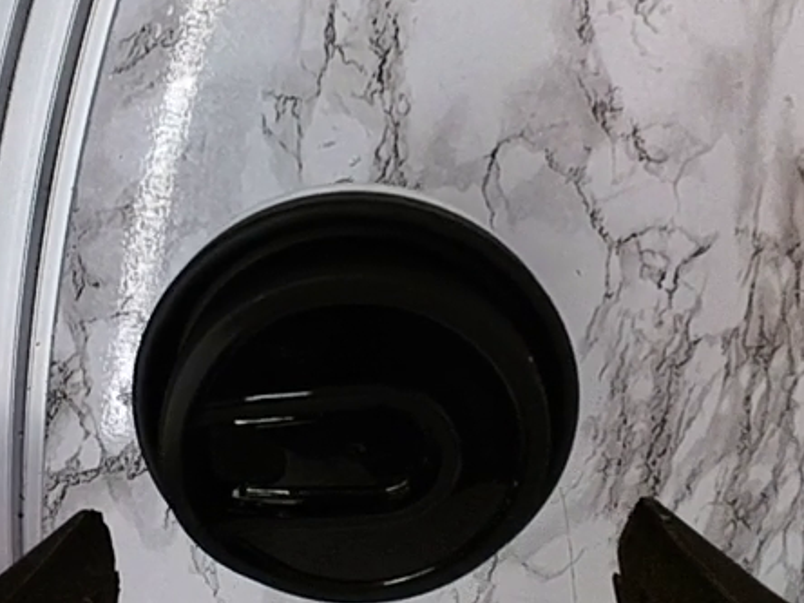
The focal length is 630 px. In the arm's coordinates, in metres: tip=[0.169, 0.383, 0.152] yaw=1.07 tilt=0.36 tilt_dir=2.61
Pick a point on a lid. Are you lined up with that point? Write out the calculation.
Lid: pixel (355, 395)
Going straight down, the gripper lands at: (367, 511)
Error right in the picture ≈ -0.002 m
Error up in the picture ≈ 0.025 m
Picture right, in the arm's axes = (cos(yaw), sin(yaw)) = (cos(1.07), sin(1.07)) = (0.480, 0.877)
Picture up, in the arm's axes = (-sin(yaw), cos(yaw)) = (-0.877, 0.480)
Move = error right × picture right + error up × picture up = -0.002 × (0.480, 0.877) + 0.025 × (-0.877, 0.480) = (-0.023, 0.010) m
Target = tip + move = (0.169, 0.383) + (-0.023, 0.010) = (0.146, 0.393) m
Distance to move = √((-0.023)² + 0.010²) = 0.025 m
Lined up (within 0.02 m)? 0.025 ≥ 0.02, so no
